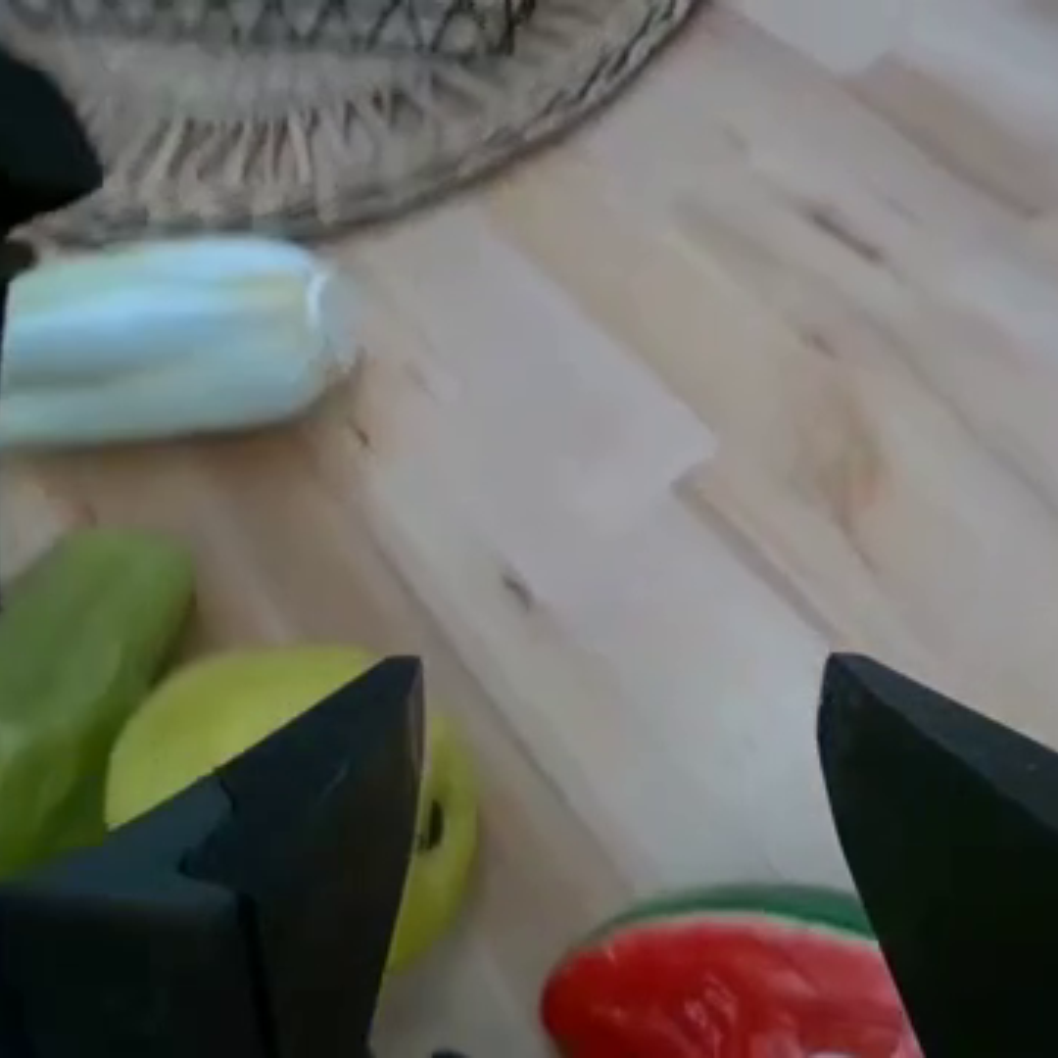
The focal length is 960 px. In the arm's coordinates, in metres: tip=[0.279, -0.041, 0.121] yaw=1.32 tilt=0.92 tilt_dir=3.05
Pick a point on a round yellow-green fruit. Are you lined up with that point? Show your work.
Round yellow-green fruit: pixel (242, 692)
Going straight down, the gripper lands at: (702, 879)
Error right in the picture ≈ -0.087 m
Error up in the picture ≈ 0.032 m
Picture right, in the arm's axes = (cos(yaw), sin(yaw)) = (cos(1.32), sin(1.32)) = (0.248, 0.969)
Picture up, in the arm's axes = (-sin(yaw), cos(yaw)) = (-0.969, 0.248)
Move = error right · picture right + error up · picture up = -0.087 · (0.248, 0.969) + 0.032 · (-0.969, 0.248) = (-0.053, -0.076) m
New position = tip + move = (0.279, -0.041) + (-0.053, -0.076) = (0.226, -0.117) m
Distance to move = √((-0.053)² + (-0.076)²) = 0.093 m
Lined up (within 0.02 m)? 0.093 ≥ 0.02, so no
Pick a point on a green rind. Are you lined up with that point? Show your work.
Green rind: pixel (797, 906)
Going straight down, the gripper lands at: (702, 879)
Error right in the picture ≈ 0.018 m
Error up in the picture ≈ -0.008 m
Picture right, in the arm's axes = (cos(yaw), sin(yaw)) = (cos(1.32), sin(1.32)) = (0.248, 0.969)
Picture up, in the arm's axes = (-sin(yaw), cos(yaw)) = (-0.969, 0.248)
Move = error right · picture right + error up · picture up = 0.018 · (0.248, 0.969) + (-0.008) · (-0.969, 0.248) = (0.012, 0.015) m
New position = tip + move = (0.279, -0.041) + (0.012, 0.015) = (0.291, -0.026) m
Distance to move = √(0.012² + 0.015²) = 0.019 m
Lined up (within 0.02 m)? 0.019 < 0.02, so yes
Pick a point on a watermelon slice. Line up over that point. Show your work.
Watermelon slice: pixel (733, 971)
Going straight down, the gripper lands at: (702, 879)
Error right in the picture ≈ 0.005 m
Error up in the picture ≈ -0.018 m
Picture right, in the arm's axes = (cos(yaw), sin(yaw)) = (cos(1.32), sin(1.32)) = (0.248, 0.969)
Picture up, in the arm's axes = (-sin(yaw), cos(yaw)) = (-0.969, 0.248)
Move = error right · picture right + error up · picture up = 0.005 · (0.248, 0.969) + (-0.018) · (-0.969, 0.248) = (0.019, 0.000) m
New position = tip + move = (0.279, -0.041) + (0.019, 0.000) = (0.298, -0.041) m
Distance to move = √(0.019² + 0.000²) = 0.019 m
Lined up to begin with (within 0.02 m)? 0.019 < 0.02, so yes
